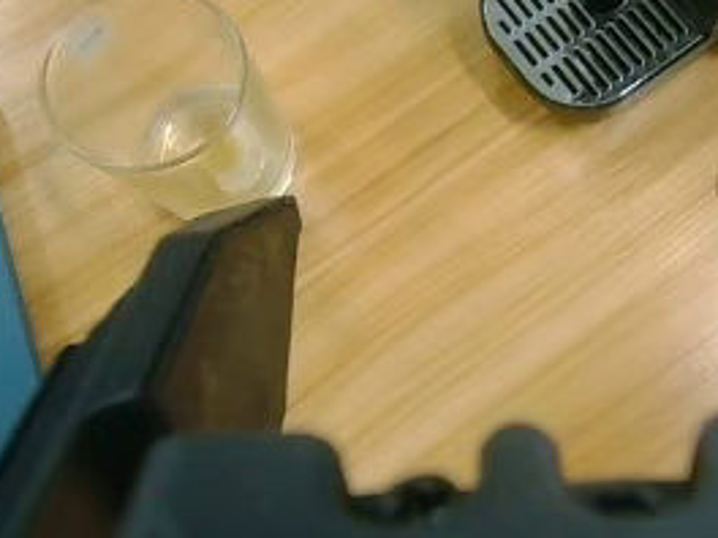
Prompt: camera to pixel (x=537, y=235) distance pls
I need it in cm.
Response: 34.6

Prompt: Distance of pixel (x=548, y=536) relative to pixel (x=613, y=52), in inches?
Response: 12.6

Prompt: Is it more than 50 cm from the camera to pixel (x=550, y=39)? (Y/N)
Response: N.

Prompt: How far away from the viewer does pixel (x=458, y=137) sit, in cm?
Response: 36.2

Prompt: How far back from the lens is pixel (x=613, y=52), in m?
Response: 0.334

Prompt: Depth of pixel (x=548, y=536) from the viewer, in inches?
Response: 2.0

